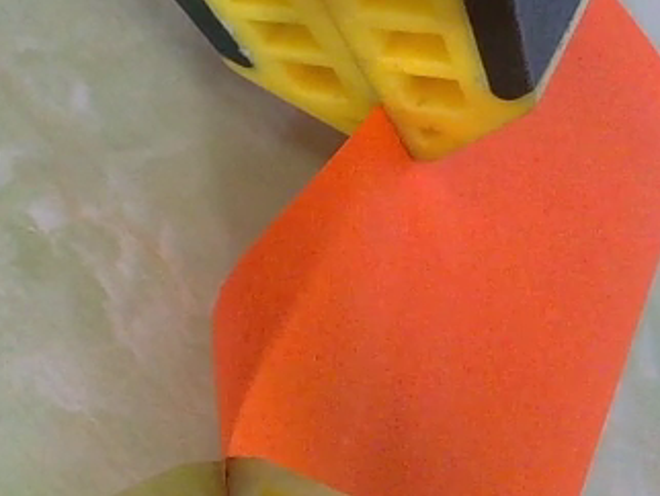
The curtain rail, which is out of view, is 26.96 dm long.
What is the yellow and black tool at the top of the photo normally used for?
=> Gripping and holding things
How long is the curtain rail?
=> The curtain rail is 26.96 dm long.
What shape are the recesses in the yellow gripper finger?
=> The recesses are roughly rectangular.
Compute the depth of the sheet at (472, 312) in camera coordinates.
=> 6.6 inches
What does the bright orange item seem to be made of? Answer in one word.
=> Paper
